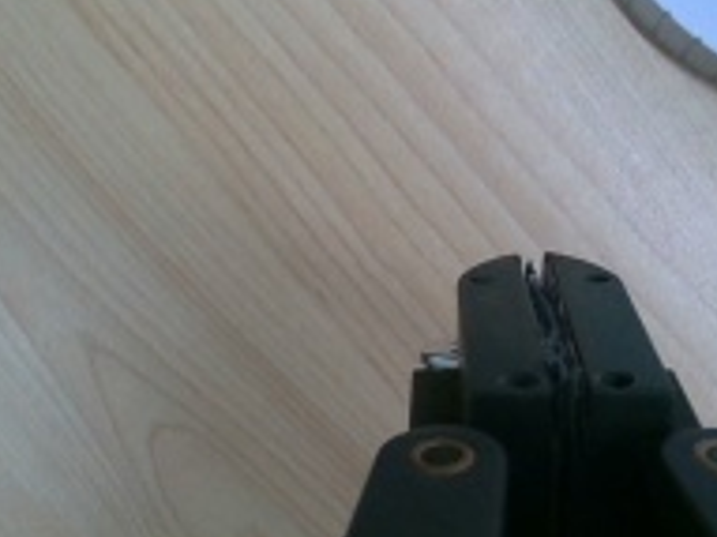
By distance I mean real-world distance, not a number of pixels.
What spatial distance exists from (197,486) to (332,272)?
0.07 m

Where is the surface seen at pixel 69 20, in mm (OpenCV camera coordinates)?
(-78, -68, 237)

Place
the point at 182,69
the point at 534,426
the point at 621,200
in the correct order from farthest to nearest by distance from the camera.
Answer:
1. the point at 182,69
2. the point at 621,200
3. the point at 534,426

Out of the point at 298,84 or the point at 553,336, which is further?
the point at 298,84

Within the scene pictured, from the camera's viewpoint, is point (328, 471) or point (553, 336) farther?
point (328, 471)

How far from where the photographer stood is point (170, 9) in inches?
9.14

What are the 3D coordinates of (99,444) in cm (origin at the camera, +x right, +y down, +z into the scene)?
(-6.9, 4.8, 23.2)

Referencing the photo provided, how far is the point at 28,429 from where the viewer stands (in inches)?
9.28

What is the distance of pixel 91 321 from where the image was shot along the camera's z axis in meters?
0.23

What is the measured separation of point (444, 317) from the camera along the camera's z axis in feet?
0.71

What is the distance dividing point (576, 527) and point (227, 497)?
163mm

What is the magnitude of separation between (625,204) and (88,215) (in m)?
0.15

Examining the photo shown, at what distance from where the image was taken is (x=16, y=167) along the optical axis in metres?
0.24

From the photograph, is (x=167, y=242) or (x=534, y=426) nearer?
(x=534, y=426)

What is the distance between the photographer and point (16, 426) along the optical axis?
23.6cm

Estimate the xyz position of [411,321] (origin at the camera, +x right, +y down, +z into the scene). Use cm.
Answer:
(1.5, 1.4, 21.9)

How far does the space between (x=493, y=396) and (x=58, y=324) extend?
0.18 metres

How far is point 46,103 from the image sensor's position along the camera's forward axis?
23.7cm

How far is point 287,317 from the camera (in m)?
0.23

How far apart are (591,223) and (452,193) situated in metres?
0.04

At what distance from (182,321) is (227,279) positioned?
17mm

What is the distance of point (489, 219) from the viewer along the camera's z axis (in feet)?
0.71

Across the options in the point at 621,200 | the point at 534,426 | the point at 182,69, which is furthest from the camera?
the point at 182,69
